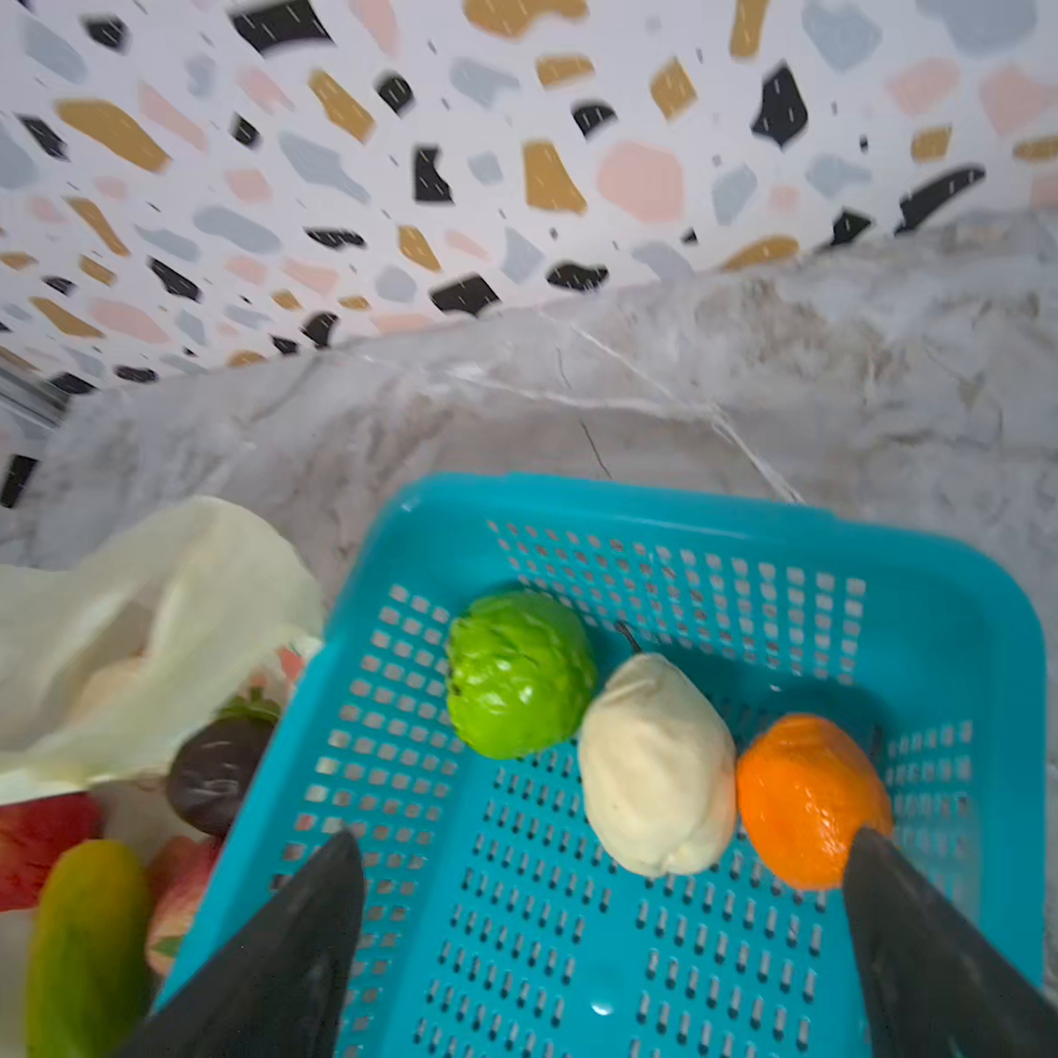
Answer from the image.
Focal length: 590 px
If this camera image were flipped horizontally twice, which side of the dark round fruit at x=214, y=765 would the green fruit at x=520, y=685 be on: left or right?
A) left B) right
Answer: B) right
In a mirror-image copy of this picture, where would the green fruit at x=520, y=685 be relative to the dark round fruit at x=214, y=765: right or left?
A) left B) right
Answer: A) left
